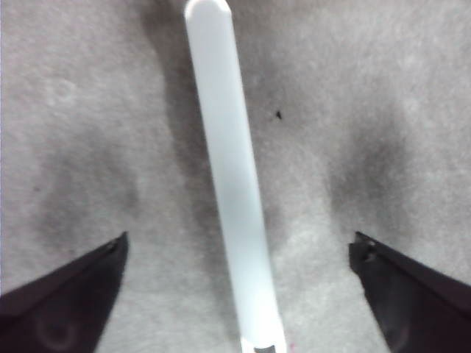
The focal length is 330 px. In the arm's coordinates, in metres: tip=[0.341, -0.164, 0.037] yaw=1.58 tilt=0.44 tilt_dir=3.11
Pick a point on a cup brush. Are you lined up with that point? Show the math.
Cup brush: at (231, 206)
Going straight down, the gripper lands at: (240, 239)
Offset right in the picture: about -0.005 m
Offset up in the picture: about 0.015 m
Picture right, in the arm's axes = (cos(yaw), sin(yaw)) = (cos(1.58), sin(1.58)) = (-0.009, 1.000)
Picture up, in the arm's axes = (-sin(yaw), cos(yaw)) = (-1.000, -0.009)
Move = offset right * picture right + offset up * picture up = -0.005 * (-0.009, 1.000) + 0.015 * (-1.000, -0.009) = (-0.015, -0.005) m
New position = tip + move = (0.341, -0.164) + (-0.015, -0.005) = (0.326, -0.169) m
Distance to move = sqrt((-0.015)^2 + (-0.005)^2) = 0.016 m
Lined up (within 0.02 m)? 0.016 < 0.02, so yes
